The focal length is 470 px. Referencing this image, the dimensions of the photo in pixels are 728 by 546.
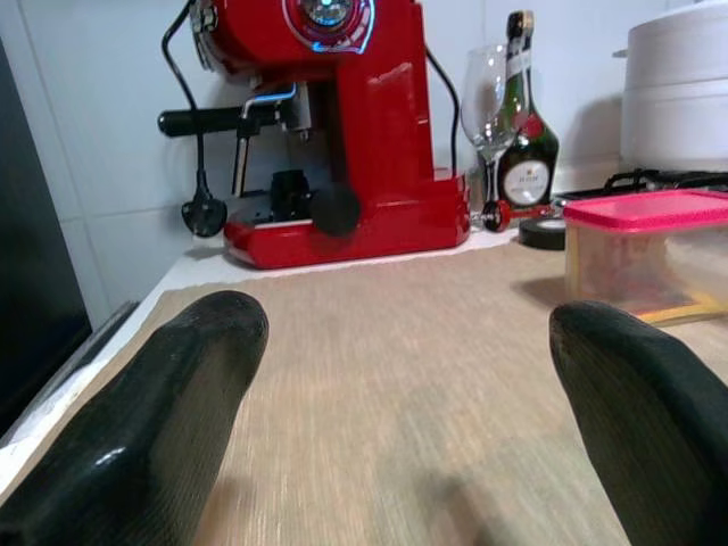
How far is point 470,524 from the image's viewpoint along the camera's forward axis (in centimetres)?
15.2

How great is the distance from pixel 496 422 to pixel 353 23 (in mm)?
358

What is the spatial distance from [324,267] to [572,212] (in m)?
0.242

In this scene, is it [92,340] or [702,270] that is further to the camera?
[92,340]

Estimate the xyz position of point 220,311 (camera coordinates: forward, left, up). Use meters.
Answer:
(0.084, 0.026, -0.007)

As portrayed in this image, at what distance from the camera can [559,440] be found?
186mm

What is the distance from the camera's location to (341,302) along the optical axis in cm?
35.6

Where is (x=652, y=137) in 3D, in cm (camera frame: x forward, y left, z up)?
(54.0, -33.8, 16.0)

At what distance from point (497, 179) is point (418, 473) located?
0.475m

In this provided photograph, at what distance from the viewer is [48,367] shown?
0.491m

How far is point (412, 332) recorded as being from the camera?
0.293 meters

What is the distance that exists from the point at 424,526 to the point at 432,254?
1.114 feet

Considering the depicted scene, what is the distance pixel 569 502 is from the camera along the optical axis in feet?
0.518

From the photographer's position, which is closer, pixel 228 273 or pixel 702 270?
pixel 702 270

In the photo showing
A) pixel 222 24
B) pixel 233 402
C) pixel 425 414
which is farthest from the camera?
pixel 222 24

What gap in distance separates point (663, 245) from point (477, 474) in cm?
17.2

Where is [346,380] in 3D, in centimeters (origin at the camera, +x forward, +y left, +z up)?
(24.5, 1.0, -5.7)

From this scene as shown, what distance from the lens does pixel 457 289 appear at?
0.359 m

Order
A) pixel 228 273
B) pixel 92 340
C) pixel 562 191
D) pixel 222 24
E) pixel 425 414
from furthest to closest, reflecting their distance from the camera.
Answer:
1. pixel 562 191
2. pixel 92 340
3. pixel 228 273
4. pixel 222 24
5. pixel 425 414

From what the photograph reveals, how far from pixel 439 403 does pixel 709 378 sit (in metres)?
0.160

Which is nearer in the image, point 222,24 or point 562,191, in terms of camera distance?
point 222,24

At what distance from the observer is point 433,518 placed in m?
0.156

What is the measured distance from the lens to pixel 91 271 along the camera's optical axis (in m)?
0.632
